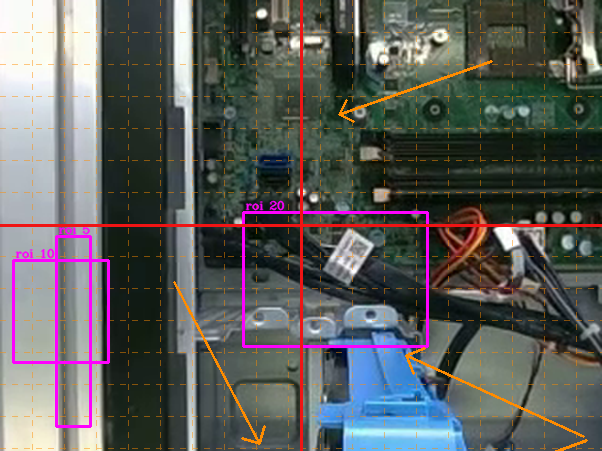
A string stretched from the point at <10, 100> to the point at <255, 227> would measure 15.4 cm.
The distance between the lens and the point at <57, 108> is 41.0 cm.
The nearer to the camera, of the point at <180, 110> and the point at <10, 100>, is the point at <180, 110>.
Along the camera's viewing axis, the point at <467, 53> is 38.4 cm out.
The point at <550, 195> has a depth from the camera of 37.1 cm.
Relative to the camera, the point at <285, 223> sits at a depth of 33.1 cm.
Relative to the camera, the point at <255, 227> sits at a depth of 37.4 cm.
